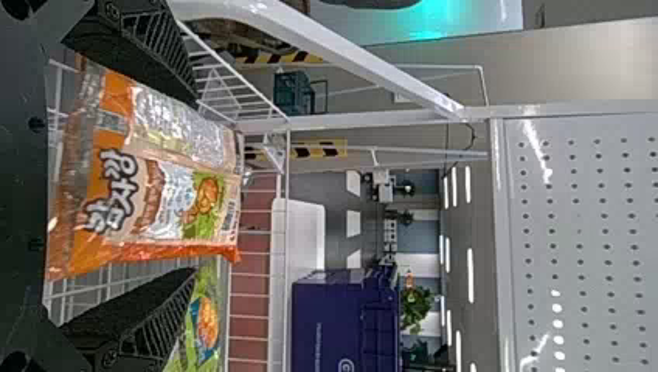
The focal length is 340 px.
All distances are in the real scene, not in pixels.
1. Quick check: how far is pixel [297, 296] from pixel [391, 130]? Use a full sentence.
The distance separating pixel [297, 296] and pixel [391, 130] is roughly 135.7 centimeters.
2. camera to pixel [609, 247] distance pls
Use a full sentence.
From the viewpoint of this photo, pixel [609, 247] is 34.6 centimeters away.
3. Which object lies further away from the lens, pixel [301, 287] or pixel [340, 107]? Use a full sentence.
Depth comparison of pixel [301, 287] and pixel [340, 107]: the farther is pixel [340, 107].
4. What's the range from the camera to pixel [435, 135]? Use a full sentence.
Relative to the camera, pixel [435, 135] sits at a depth of 199.6 centimeters.
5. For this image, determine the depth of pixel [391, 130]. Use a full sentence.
The distance between the lens and pixel [391, 130] is 209.8 centimeters.
